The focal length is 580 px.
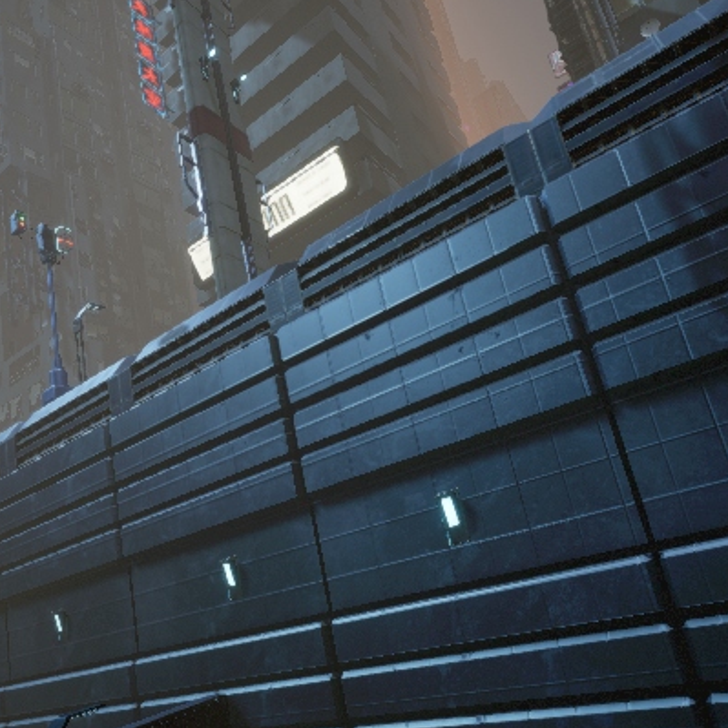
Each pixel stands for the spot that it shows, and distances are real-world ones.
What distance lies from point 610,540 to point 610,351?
282cm

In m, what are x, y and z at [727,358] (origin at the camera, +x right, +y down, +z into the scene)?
(5.03, -0.06, 7.73)

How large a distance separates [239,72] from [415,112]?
33.2 ft

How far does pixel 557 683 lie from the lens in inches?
313

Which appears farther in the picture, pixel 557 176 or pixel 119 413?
pixel 119 413

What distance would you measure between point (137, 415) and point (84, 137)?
152 ft

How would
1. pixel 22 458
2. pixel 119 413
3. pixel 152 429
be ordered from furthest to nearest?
pixel 22 458 > pixel 119 413 > pixel 152 429

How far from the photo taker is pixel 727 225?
794 cm

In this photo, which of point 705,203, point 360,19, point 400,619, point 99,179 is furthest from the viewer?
point 99,179

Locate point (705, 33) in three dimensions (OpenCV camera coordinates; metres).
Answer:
(5.27, -5.02, 9.14)

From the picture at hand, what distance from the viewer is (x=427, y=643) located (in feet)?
30.4

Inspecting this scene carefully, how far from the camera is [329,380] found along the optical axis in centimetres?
1154

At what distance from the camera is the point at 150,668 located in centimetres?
1311

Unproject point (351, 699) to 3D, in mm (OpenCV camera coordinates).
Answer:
(-219, 6032, 9930)

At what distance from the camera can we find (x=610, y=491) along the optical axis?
8267 mm

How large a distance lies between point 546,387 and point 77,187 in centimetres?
5041

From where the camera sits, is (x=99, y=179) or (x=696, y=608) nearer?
(x=696, y=608)

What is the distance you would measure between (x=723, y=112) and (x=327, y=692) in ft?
37.2

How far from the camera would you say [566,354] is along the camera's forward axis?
29.3 feet

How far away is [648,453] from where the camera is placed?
318 inches

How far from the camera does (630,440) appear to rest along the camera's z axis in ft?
27.1

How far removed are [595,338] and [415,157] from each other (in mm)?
27114

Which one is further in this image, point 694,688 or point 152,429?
point 152,429
